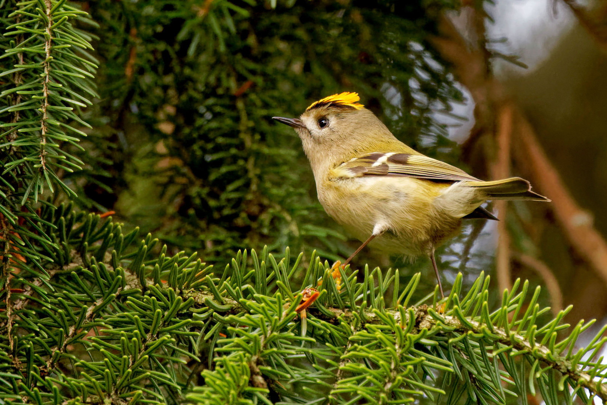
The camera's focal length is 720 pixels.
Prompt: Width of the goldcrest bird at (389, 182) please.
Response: Roughly 0.042 metres.

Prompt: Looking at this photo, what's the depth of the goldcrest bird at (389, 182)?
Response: 0.227 metres or so.

